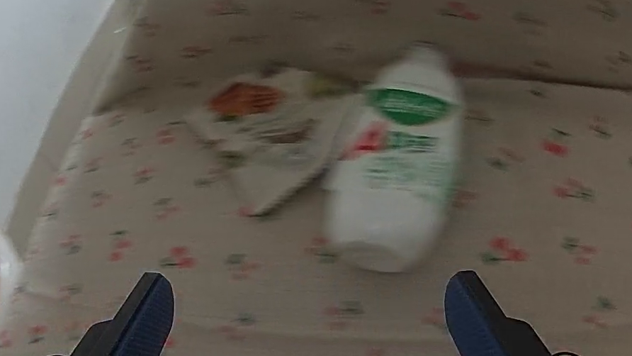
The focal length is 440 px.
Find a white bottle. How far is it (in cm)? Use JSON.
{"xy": [392, 181], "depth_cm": 17.3}
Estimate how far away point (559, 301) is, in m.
0.150
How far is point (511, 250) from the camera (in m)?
0.170
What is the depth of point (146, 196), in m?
0.241
